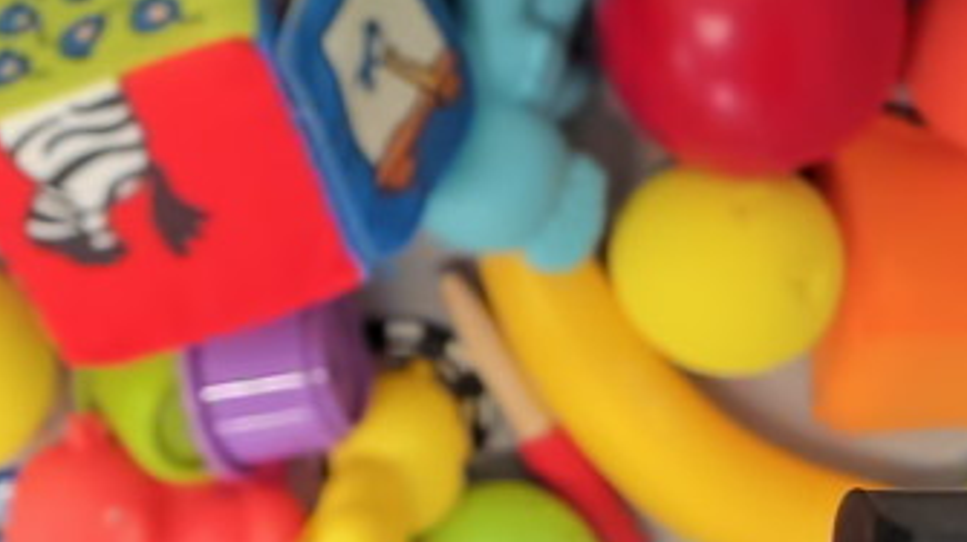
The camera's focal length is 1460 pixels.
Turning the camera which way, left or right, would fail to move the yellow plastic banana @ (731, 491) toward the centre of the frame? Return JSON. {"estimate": "left"}
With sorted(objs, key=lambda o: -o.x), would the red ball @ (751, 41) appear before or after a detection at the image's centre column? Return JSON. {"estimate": "before"}
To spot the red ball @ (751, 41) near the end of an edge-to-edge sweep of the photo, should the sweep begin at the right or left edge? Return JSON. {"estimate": "left"}
